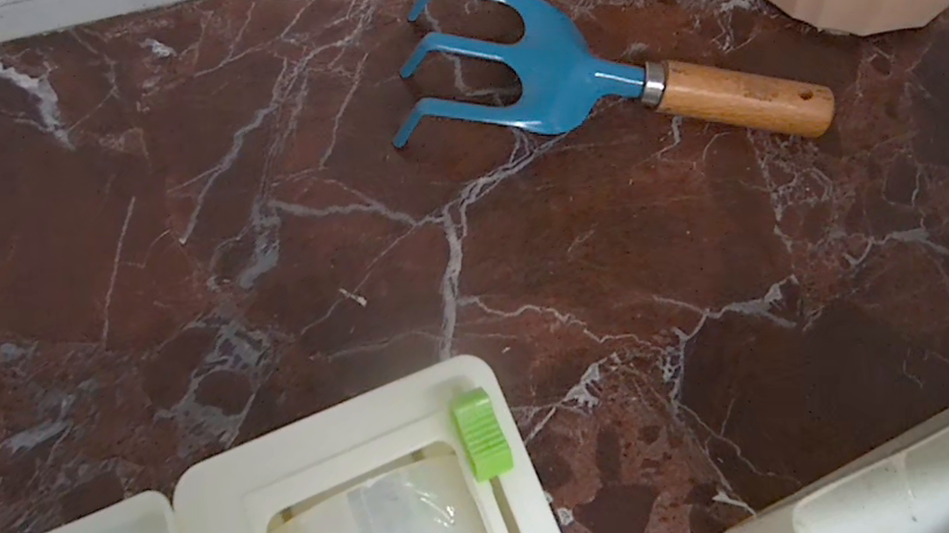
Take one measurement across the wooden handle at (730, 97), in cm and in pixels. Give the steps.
Actual span ~ 7.9 cm
Edges: (662, 86), (832, 114)
Span in the image = sqrt((832 - 662)**2 + (114 - 86)**2) = 172 px
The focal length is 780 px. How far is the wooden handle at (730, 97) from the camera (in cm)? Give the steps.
Depth = focal length * actual span / span in the image = 780 * 7.9 / 172 = 35.8 cm
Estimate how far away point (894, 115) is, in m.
0.381
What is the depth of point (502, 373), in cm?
30.6
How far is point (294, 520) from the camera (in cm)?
21.2
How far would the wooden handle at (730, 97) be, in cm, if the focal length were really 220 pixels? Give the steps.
Depth = focal length * actual span / span in the image = 220 * 7.9 / 172 = 10.1 cm
